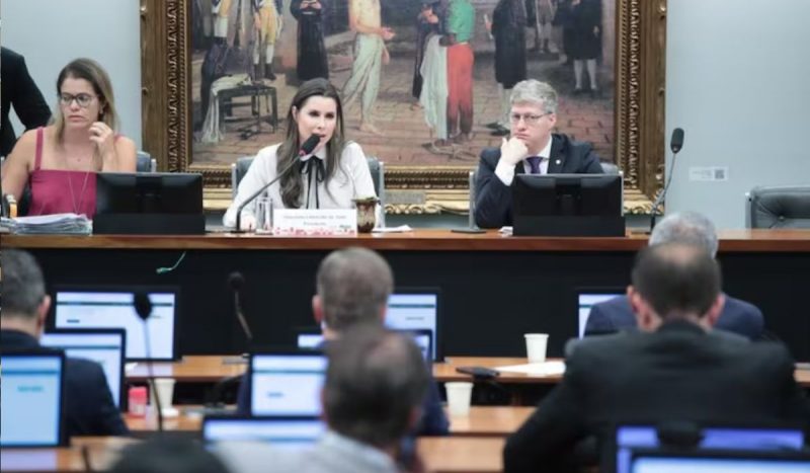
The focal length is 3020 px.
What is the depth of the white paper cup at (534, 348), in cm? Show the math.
Edges: (536, 333), (536, 362)
Actual size parallel to the image plane ≈ 11.2 cm
Size in pixels = 362 - 333 = 29 px
Distance = focal length · actual size / size in pixels = 3020 · 11.2 / 29 = 1166.3 cm
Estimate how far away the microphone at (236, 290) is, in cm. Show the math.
Edges: (233, 271), (250, 345)
Actual size parallel to the image plane ≈ 25.9 cm
Size in pixels = √((250 - 233)² + (345 - 271)²) = 76 px
Distance = focal length · actual size / size in pixels = 3020 · 25.9 / 76 = 1029.2 cm
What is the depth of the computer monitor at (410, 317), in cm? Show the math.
Edges: (433, 288), (433, 361)
Actual size parallel to the image plane ≈ 26.8 cm
Size in pixels = 361 - 288 = 73 px
Distance = focal length · actual size / size in pixels = 3020 · 26.8 / 73 = 1108.7 cm
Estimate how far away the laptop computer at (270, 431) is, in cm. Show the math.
Edges: (202, 428), (324, 431)
Actual size parallel to the image plane ≈ 27.5 cm
Size in pixels = √((324 - 202)² + (431 - 428)²) = 122 px
Distance = focal length · actual size / size in pixels = 3020 · 27.5 / 122 = 680.7 cm
